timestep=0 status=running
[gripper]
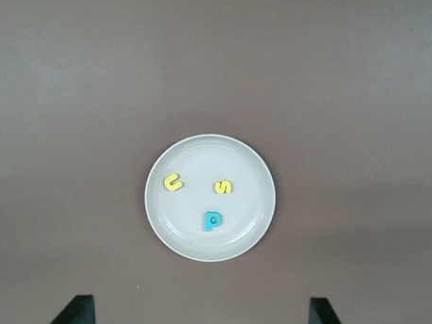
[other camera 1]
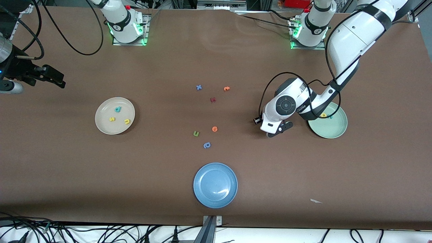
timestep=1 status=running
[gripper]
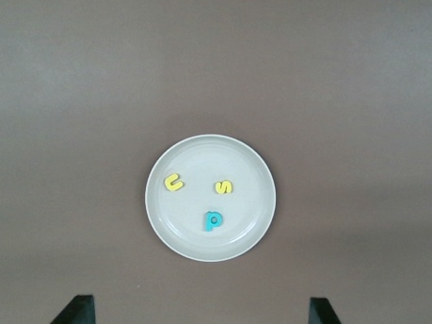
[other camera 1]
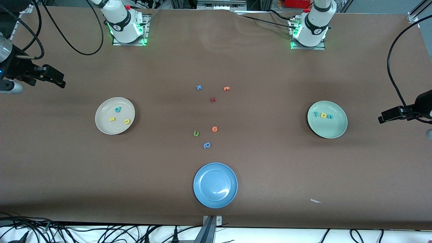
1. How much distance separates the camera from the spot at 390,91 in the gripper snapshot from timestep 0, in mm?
548
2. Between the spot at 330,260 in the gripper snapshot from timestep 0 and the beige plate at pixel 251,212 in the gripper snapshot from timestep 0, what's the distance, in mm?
154
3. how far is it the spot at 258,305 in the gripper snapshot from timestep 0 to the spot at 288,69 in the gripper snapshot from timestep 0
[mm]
382
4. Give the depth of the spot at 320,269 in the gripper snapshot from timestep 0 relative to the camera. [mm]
582
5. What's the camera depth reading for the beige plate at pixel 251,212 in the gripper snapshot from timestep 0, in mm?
568
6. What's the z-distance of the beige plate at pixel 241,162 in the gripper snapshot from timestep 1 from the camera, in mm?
558
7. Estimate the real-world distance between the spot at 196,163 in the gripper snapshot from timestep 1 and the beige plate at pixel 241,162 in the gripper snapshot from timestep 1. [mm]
69
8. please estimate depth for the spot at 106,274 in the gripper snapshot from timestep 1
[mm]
596
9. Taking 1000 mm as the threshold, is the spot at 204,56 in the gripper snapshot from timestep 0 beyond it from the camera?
No.
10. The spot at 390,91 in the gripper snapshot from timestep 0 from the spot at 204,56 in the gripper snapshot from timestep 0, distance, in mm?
289
